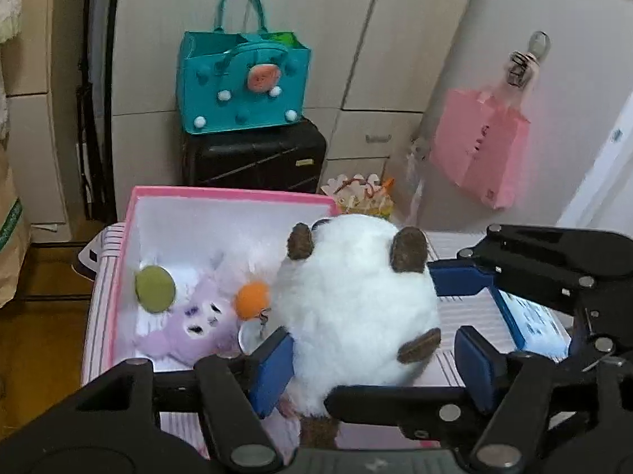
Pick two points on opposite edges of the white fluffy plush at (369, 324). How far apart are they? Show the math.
Actual span ~ 5.2 cm
Endpoints: (293, 339), (438, 311)
Span in pixels = sqrt((438 - 293)**2 + (339 - 311)**2) = 148 px
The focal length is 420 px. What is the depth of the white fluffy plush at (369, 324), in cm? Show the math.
Depth = focal length * actual span / span in pixels = 420 * 5.2 / 148 = 14.8 cm
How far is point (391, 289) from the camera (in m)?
0.140
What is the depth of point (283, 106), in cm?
94.8
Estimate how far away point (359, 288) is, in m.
0.140
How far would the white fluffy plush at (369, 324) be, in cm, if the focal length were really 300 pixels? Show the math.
Depth = focal length * actual span / span in pixels = 300 * 5.2 / 148 = 10.5 cm
